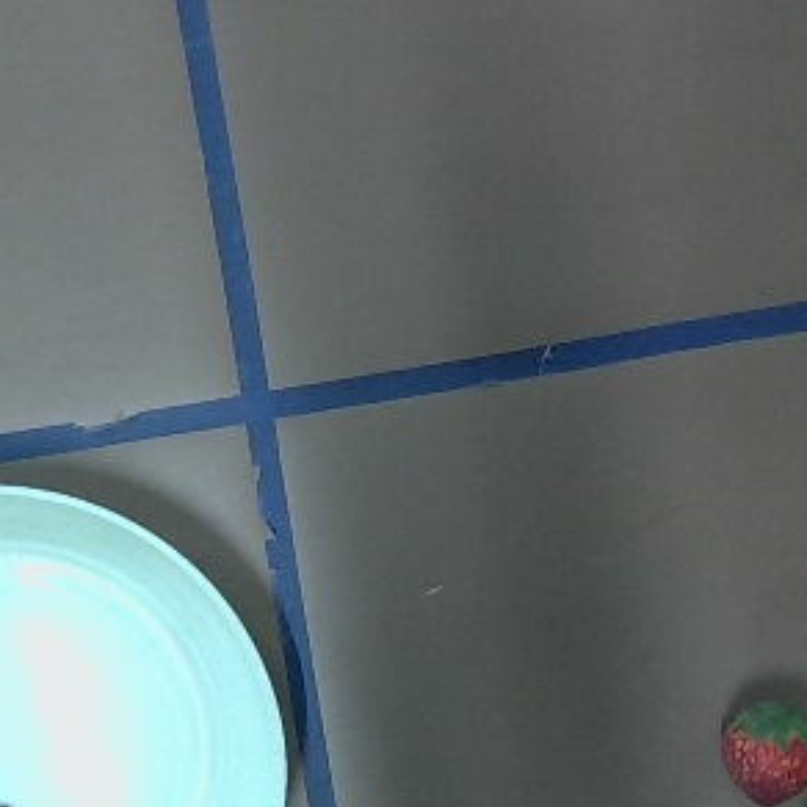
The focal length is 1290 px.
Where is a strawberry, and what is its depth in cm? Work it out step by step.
Pixel: (769, 739)
Edges: (771, 703), (771, 805)
Apparent size = 805 - 703 = 102 px
True size ≈ 3.4 cm
Distance from the camera = focal length × true size / apparent size = 1290 × 3.4 / 102 = 43.0 cm
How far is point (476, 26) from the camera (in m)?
0.418
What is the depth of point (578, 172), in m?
0.426
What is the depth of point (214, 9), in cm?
41.8
